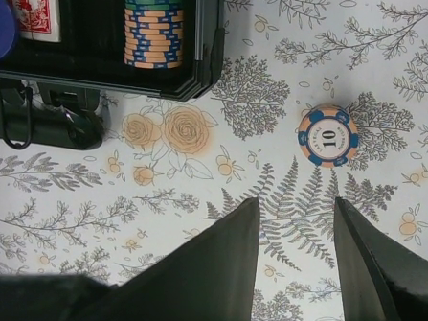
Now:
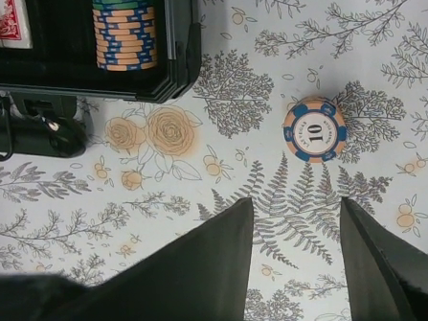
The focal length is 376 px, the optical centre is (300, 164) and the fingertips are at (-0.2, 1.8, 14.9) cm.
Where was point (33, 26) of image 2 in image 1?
[63, 21]
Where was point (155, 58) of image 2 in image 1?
[180, 59]
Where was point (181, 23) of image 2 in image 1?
[209, 27]
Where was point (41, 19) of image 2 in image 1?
[72, 15]
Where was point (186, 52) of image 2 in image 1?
[210, 54]
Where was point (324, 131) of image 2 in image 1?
[337, 137]
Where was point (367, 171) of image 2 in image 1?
[373, 178]
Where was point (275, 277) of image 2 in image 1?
[277, 278]
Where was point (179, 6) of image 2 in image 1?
[209, 11]
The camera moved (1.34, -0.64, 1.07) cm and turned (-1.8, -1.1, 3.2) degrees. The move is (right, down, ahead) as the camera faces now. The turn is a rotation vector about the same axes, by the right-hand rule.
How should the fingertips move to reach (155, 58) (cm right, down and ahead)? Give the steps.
In image 1: (180, 59)
Lens distortion: small
Corrected for the turn = (180, 59) rotated by (1.8, 1.1, -3.2) degrees = (181, 54)
Disparity in x = 181 - 155 = 26 px
Pixels from centre = 181 - 300 = -119 px
Depth = (focal length × move right - pixels from centre × move ahead) / disparity = (376 × 1.34 - (-119) × 1.07) / 26 = (503.84 - (-127.33)) / 26 = 631.17 / 26 = 24.3 cm
Right of the camera = (x - centre x) × depth / focal length = (155 - 300) × 24.3 / 376 = -9.4 cm
Down from the camera = (y - centre y) × depth / focal length = (58 - 164) × 24.3 / 376 = -6.9 cm
Offset = (right, down, depth) - fingertips = (-9.4, -6.9, 24.3) - (-0.2, 1.8, 14.9) = (-9.2, -8.7, 9.4) cm
Is that point where the fingertips would close? no
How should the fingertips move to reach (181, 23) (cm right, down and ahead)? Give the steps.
In image 1: (209, 27)
Lens distortion: small
Corrected for the turn = (209, 27) rotated by (1.8, 1.1, -3.2) degrees = (208, 19)
Disparity in x = 208 - 181 = 27 px
Pixels from centre = 208 - 300 = -92 px
Depth = (focal length × move right - pixels from centre × move ahead) / disparity = (376 × 1.34 - (-92) × 1.07) / 27 = (503.84 - (-98.44)) / 27 = 602.28 / 27 = 22.3 cm
Right of the camera = (x - centre x) × depth / focal length = (181 - 300) × 22.3 / 376 = -7.1 cm
Down from the camera = (y - centre y) × depth / focal length = (23 - 164) × 22.3 / 376 = -8.4 cm
Offset = (right, down, depth) - fingertips = (-7.1, -8.4, 22.3) - (-0.2, 1.8, 14.9) = (-6.9, -10.2, 7.4) cm
Is that point where the fingertips would close? no
